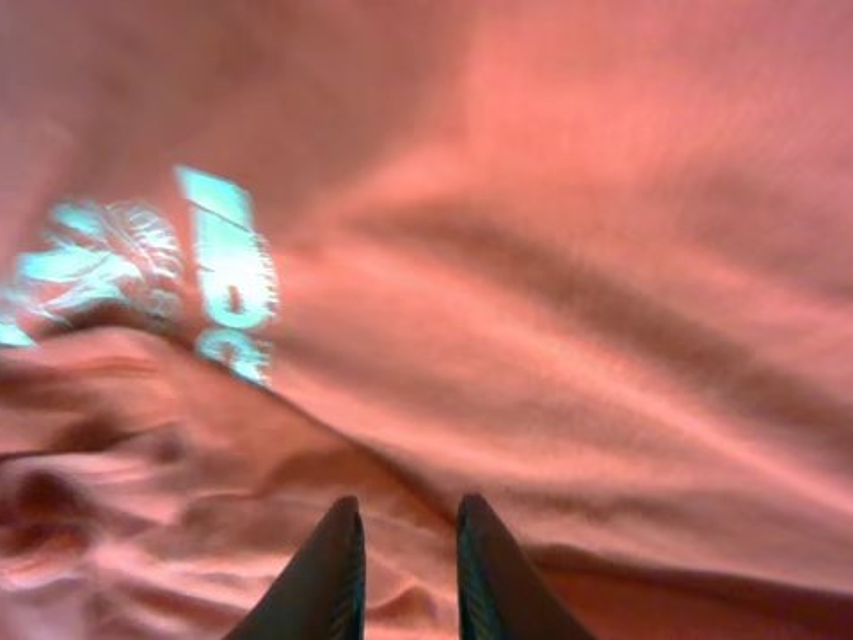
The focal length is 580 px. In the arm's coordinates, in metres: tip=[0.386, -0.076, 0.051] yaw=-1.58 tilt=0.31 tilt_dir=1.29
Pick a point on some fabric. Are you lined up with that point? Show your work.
Fabric: at (566, 233)
Where the gripper would land: (483, 365)
Error right in the picture ≈ 0.018 m
Error up in the picture ≈ 0.037 m
Picture right, in the arm's axes = (cos(yaw), sin(yaw)) = (cos(-1.58), sin(-1.58)) = (-0.009, -1.000)
Picture up, in the arm's axes = (-sin(yaw), cos(yaw)) = (1.000, -0.009)
Move = error right * picture right + error up * picture up = 0.018 * (-0.009, -1.000) + 0.037 * (1.000, -0.009) = (0.037, -0.018) m
New position = tip + move = (0.386, -0.076) + (0.037, -0.018) = (0.423, -0.094) m
Length of the move = sqrt(0.037^2 + (-0.018)^2) = 0.041 m
Lined up (within 0.02 m)? 0.041 >= 0.02, so no
